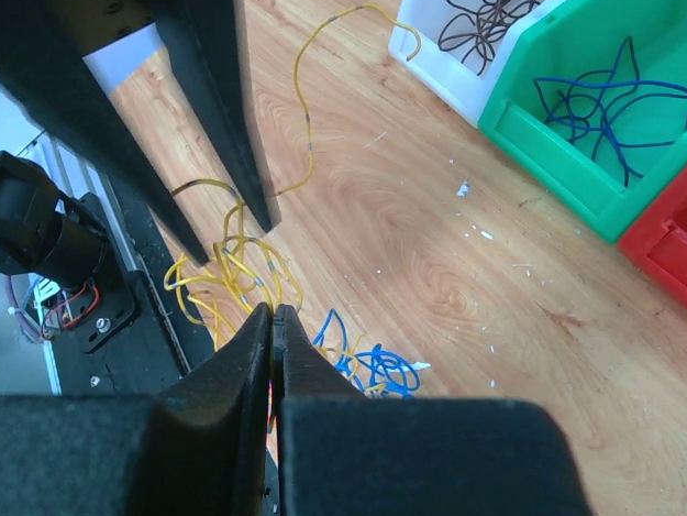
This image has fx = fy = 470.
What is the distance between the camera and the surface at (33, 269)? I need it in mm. About 408 mm
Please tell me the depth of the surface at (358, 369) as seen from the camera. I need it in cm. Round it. About 33 cm
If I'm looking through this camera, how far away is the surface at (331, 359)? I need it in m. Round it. About 0.34 m
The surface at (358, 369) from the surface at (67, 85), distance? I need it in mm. About 266 mm
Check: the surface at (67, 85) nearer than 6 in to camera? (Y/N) Y
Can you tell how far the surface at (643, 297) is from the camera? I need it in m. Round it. About 0.29 m
